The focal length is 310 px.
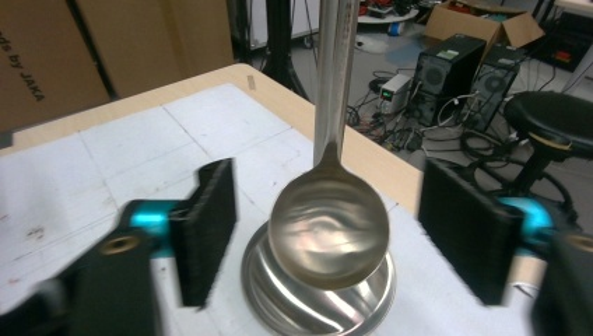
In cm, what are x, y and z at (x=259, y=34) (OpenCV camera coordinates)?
(-22.5, -81.7, 186.1)

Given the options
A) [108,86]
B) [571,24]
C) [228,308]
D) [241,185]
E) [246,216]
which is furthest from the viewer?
[571,24]

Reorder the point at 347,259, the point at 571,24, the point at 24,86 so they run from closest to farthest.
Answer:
the point at 347,259, the point at 24,86, the point at 571,24

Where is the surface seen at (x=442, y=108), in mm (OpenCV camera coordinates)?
(718, -289, 1485)

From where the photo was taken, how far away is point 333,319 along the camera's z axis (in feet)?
0.813

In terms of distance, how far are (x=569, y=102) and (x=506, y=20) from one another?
140.8 centimetres

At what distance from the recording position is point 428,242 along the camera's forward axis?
1.021 ft

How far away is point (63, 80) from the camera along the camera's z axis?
59.16 inches

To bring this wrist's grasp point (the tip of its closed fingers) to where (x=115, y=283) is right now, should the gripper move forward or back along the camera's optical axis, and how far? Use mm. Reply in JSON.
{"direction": "back", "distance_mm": 60}

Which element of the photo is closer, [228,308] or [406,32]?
[228,308]

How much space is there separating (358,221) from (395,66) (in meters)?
2.168

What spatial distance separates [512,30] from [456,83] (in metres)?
0.874

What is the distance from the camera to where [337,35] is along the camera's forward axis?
0.462ft

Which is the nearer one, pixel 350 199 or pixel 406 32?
pixel 350 199

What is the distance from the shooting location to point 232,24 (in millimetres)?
1899

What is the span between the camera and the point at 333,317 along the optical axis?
24.9 centimetres

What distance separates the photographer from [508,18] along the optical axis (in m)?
1.959

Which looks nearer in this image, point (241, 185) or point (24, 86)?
point (241, 185)

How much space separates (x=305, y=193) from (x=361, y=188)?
34 millimetres

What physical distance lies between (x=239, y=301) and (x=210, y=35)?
70.22 inches

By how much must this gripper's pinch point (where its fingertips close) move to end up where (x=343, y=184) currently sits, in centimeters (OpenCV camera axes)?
(2.0, 0.4, 7.4)

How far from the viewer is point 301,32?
2190 mm

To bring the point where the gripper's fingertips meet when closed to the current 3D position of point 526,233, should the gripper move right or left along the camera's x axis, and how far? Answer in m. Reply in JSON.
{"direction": "right", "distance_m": 0.043}

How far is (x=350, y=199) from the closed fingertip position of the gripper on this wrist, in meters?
0.075

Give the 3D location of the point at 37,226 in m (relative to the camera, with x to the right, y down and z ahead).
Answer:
(-0.284, 0.064, 0.331)

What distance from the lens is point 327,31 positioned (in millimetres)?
142

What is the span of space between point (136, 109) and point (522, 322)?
59.2 centimetres
